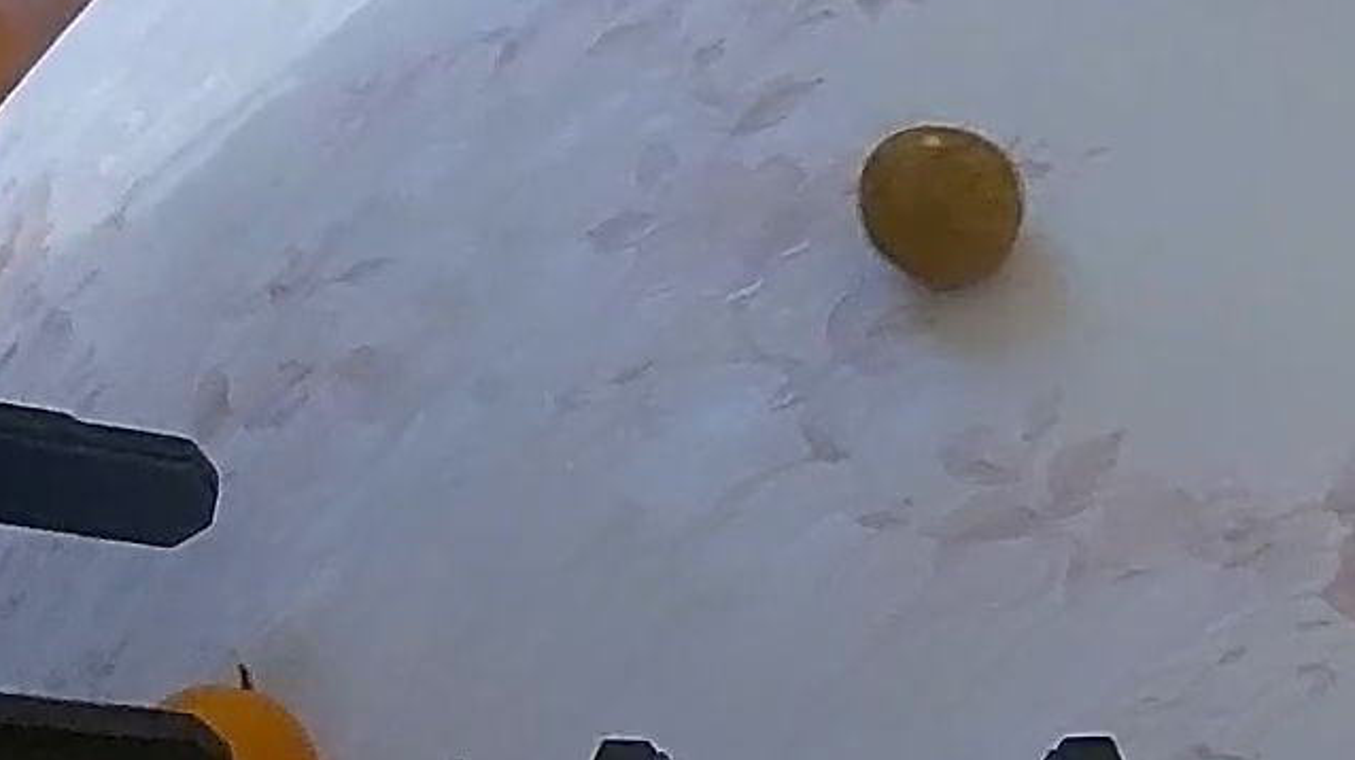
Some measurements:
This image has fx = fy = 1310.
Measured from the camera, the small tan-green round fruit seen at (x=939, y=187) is 18 centimetres away.
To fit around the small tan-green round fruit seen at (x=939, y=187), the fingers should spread 2 centimetres.
